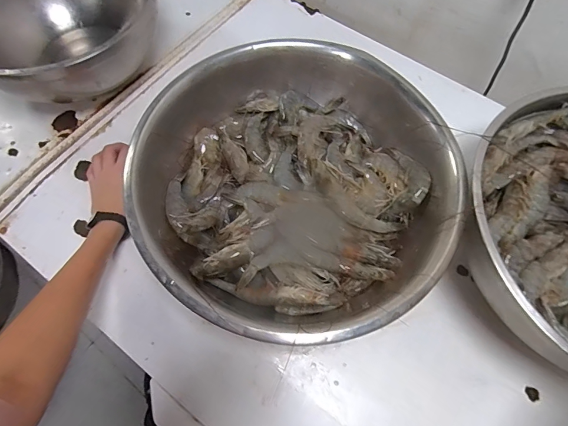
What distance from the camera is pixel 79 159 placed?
1.873 feet

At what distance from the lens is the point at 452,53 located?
28.12 inches

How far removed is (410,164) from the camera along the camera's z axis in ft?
1.594

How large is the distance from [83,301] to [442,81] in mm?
632

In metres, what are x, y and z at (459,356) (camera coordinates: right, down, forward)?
(0.206, 0.168, 0.474)

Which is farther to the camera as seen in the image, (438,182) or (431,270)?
(438,182)

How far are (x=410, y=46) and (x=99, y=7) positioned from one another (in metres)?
0.607

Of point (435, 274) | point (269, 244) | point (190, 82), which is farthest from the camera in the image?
point (190, 82)

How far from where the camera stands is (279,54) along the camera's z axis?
1.645 feet

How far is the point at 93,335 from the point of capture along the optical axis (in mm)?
1282

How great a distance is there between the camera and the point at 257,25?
693mm

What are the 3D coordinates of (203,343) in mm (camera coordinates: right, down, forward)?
(-101, 161, 481)

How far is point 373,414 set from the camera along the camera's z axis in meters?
0.460

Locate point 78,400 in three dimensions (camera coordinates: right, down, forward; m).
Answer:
(-0.663, 0.600, 1.234)

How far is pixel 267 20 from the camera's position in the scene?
27.52 inches

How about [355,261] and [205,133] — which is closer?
[355,261]

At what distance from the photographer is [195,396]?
0.466 m

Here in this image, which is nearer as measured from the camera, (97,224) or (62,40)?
(97,224)

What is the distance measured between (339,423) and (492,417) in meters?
0.172

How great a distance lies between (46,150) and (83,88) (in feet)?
0.403

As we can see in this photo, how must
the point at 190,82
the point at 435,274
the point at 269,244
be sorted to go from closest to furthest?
the point at 435,274 < the point at 269,244 < the point at 190,82

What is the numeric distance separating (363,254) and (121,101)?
1.547 ft
